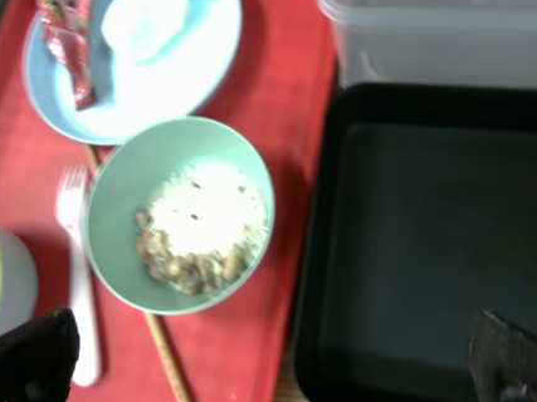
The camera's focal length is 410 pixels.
Query: Robot self-check: advance 13 in in gripper direction; still short of the black tray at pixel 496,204? Yes or no?
Result: No.
Query: What forward advance puts the fingertips level with the plate at pixel 149,93?
Result: ~9.6 in.
Query: Calculate the end-effector-frame translation, excluding approach, that aligns the gripper with the plate at pixel 149,93.
Result: Left 3.9 in, then up 0.0 in.
Query: How far left/right must the TCP travel to sit in line with the black tray?
Result: Right 5.3 in.
